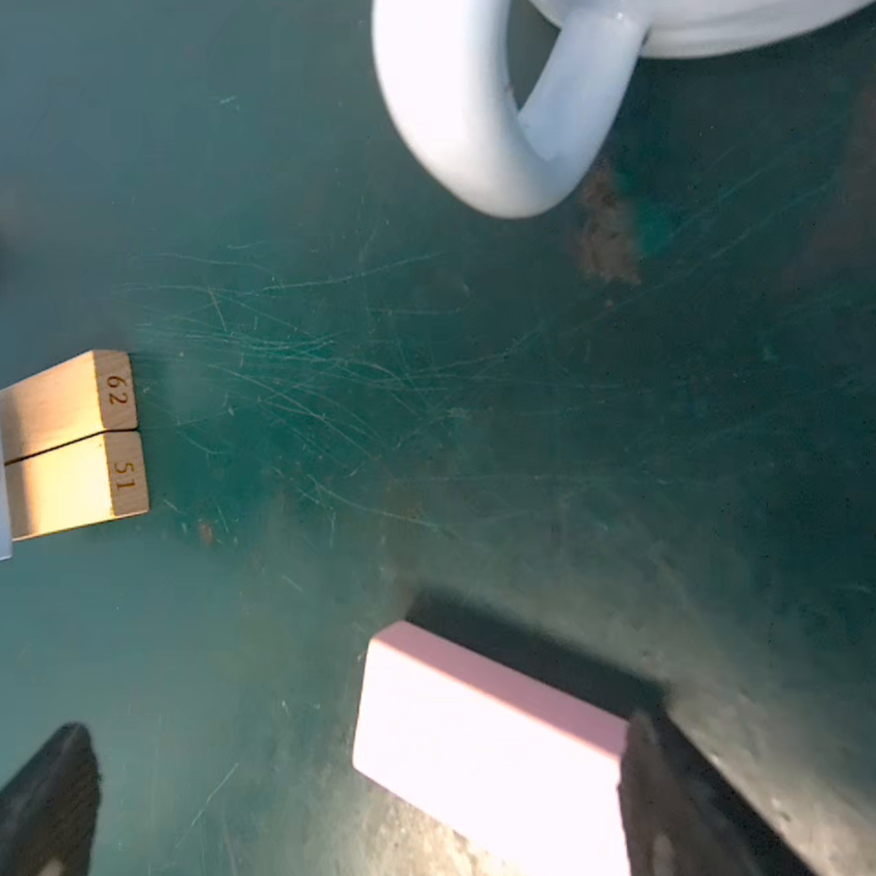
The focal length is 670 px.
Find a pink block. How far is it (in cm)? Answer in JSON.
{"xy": [490, 770], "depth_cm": 13.7}
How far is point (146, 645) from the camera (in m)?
0.218
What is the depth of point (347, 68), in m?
0.178
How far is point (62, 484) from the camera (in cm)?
22.1
